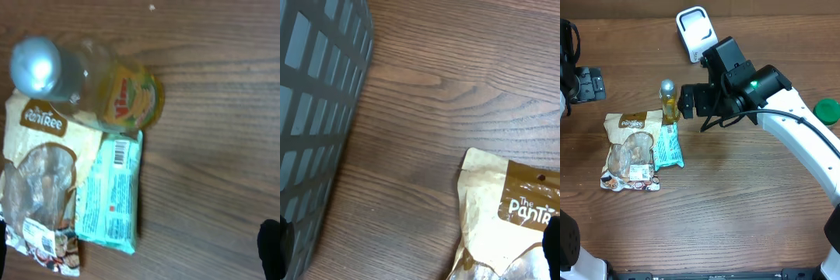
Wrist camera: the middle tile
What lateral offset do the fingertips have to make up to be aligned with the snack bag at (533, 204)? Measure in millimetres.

From here, 117 mm to the right.

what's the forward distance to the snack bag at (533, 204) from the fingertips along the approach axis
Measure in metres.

The snack bag at (533, 204) is 0.116 m ahead.

